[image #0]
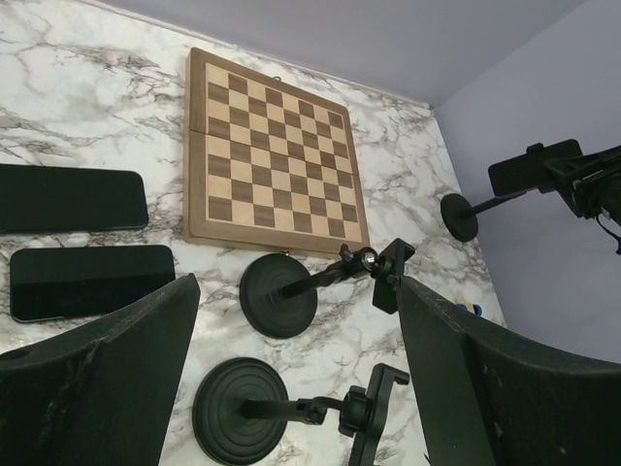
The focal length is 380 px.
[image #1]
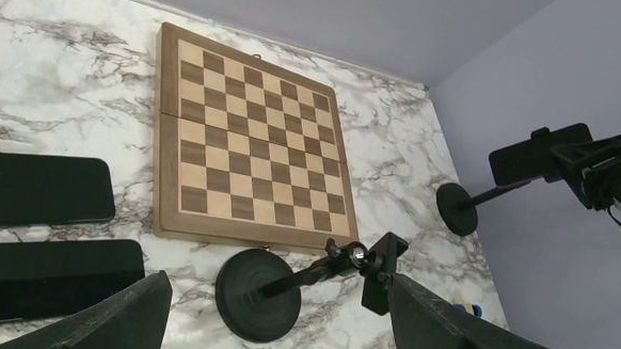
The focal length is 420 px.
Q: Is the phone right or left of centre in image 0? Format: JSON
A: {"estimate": "left"}
